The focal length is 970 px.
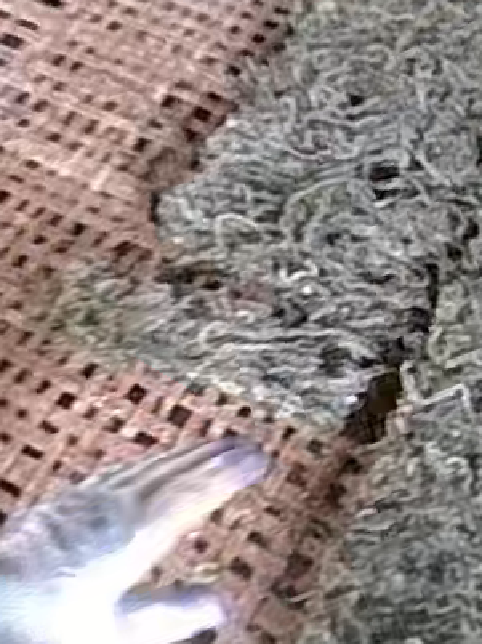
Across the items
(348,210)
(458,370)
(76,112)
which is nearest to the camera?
(458,370)

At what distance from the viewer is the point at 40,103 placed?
0.795 m

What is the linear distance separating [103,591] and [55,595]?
22mm

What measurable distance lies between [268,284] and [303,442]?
11.4cm

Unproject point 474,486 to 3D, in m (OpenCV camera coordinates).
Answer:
(0.138, 0.096, 0.594)

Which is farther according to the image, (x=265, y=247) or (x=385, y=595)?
(x=265, y=247)

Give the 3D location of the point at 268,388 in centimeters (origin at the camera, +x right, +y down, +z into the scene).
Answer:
(1.7, 4.2, 63.0)

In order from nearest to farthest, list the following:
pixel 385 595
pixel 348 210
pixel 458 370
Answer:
pixel 385 595 < pixel 458 370 < pixel 348 210

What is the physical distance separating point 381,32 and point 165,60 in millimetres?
187

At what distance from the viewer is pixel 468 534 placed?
58.2 centimetres

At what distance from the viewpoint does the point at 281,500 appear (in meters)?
0.608

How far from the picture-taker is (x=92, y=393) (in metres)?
0.651

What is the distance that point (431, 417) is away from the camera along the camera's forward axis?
24.07 inches

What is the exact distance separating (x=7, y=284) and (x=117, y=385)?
12.1 cm

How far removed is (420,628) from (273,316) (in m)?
0.212

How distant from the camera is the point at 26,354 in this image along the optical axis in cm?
66.9

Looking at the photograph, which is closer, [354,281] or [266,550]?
[266,550]

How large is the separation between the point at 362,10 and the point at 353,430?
40.7 centimetres

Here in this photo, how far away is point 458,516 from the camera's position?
58.5 centimetres

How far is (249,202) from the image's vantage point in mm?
705

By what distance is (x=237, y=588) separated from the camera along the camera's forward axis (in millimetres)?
583

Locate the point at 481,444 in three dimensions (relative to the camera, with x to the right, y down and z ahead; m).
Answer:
(0.145, 0.073, 0.605)

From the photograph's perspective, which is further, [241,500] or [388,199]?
[388,199]
